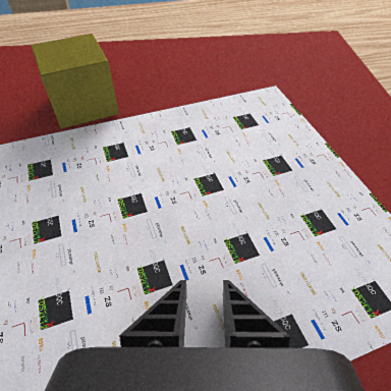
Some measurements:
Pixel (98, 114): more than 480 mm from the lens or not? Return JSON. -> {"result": false}
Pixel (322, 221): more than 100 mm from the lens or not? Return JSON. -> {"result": true}
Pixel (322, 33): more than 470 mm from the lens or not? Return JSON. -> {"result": false}
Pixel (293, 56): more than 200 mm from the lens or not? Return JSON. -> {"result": true}
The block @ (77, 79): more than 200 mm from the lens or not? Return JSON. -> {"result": true}
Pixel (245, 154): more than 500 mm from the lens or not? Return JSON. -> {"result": false}
